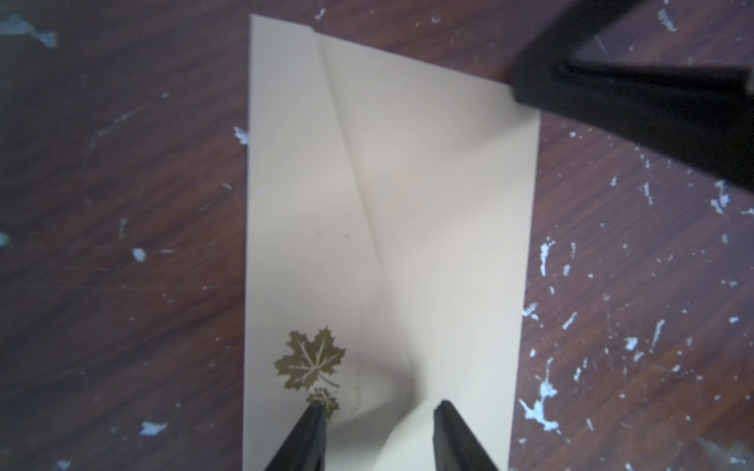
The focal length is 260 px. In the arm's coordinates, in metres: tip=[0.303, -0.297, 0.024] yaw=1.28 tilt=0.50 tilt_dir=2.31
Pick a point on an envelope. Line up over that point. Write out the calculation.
Envelope: at (394, 146)
Going straight down, the gripper lands at: (373, 389)
Gap right in the picture ≈ 0.007 m
Gap up in the picture ≈ 0.084 m
Picture right, in the arm's axes = (cos(yaw), sin(yaw)) = (cos(1.28), sin(1.28)) = (0.287, 0.958)
Picture up, in the arm's axes = (-sin(yaw), cos(yaw)) = (-0.958, 0.287)
Move = gap right × picture right + gap up × picture up = 0.007 × (0.287, 0.958) + 0.084 × (-0.958, 0.287) = (-0.078, 0.031) m
New position = tip + move = (0.303, -0.297) + (-0.078, 0.031) = (0.225, -0.266) m
Distance to move = √((-0.078)² + 0.031²) = 0.084 m
Lined up to begin with (within 0.02 m)? 0.084 ≥ 0.02, so no
